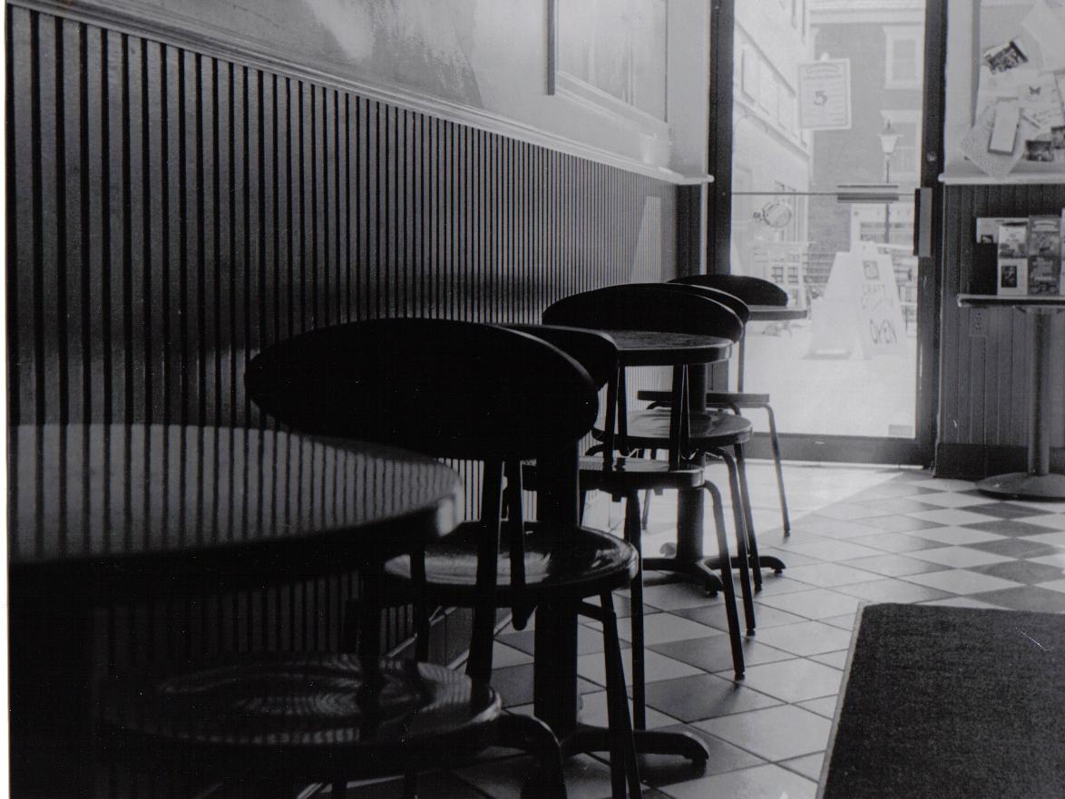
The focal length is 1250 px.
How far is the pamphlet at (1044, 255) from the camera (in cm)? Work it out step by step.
Edges: (1044, 215), (1044, 295)
Real span ≈ 34.7 cm
Span in pixels = 295 − 215 = 80 px
Depth = focal length × real span ÷ span in pixels = 1250 × 34.7 ÷ 80 = 542.2 cm
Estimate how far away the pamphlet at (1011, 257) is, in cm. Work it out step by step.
Edges: (1012, 219), (1011, 296)
Real span ≈ 33.8 cm
Span in pixels = √((1012 − 1011)² + (296 − 219)²) = 77 px
Depth = focal length × real span ÷ span in pixels = 1250 × 33.8 ÷ 77 = 548.7 cm
